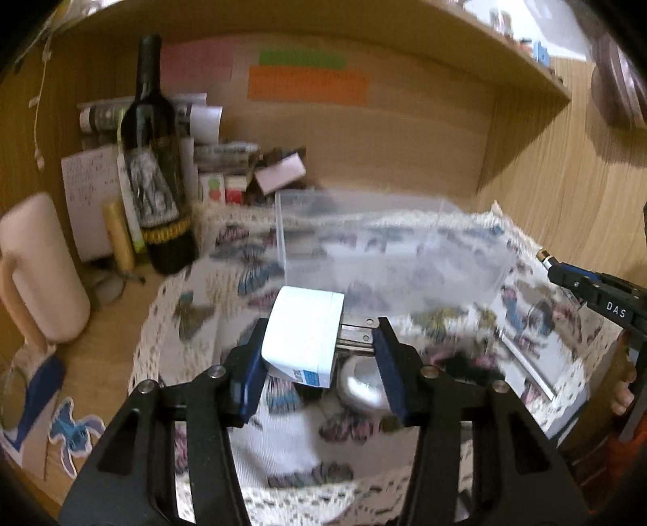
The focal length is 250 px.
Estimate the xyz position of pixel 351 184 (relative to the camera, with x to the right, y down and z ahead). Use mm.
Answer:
(53, -148, 462)

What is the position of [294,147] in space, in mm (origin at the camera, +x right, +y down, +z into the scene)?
(-52, -200, 401)

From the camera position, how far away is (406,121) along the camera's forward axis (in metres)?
0.406

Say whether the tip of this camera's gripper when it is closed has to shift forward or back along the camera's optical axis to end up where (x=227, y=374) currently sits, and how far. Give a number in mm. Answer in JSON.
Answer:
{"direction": "back", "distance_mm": 59}

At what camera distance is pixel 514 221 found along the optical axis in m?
0.407

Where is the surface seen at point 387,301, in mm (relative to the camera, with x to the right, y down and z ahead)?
(58, 36, 222)

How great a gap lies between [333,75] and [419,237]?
0.319 metres

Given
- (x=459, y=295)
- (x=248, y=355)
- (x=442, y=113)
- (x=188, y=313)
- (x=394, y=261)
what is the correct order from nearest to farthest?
1. (x=248, y=355)
2. (x=394, y=261)
3. (x=188, y=313)
4. (x=459, y=295)
5. (x=442, y=113)

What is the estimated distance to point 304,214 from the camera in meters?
0.342

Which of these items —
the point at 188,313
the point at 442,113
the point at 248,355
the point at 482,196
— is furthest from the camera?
the point at 482,196

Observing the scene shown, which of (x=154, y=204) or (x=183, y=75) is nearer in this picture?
(x=154, y=204)

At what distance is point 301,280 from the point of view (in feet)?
0.620

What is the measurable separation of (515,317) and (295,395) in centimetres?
28.0

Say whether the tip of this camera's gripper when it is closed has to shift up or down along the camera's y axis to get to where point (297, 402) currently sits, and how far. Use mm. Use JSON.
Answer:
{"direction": "down", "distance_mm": 67}

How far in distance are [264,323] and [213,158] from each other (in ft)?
0.850

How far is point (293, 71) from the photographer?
1.058 ft

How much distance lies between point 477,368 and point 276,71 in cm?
48.2

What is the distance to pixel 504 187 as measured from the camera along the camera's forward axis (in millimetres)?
423

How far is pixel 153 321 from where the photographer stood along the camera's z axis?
0.203 m

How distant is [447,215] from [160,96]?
0.416 meters

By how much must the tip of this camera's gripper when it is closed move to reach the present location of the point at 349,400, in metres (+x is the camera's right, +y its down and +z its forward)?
(0.017, 0.059, 0.020)

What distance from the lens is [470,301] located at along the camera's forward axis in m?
0.255

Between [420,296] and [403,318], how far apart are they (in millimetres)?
28

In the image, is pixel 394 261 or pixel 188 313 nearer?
pixel 394 261

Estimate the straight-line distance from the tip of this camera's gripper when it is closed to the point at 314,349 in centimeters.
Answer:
4.0

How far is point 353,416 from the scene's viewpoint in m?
0.151

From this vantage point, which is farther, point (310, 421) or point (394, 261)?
point (394, 261)
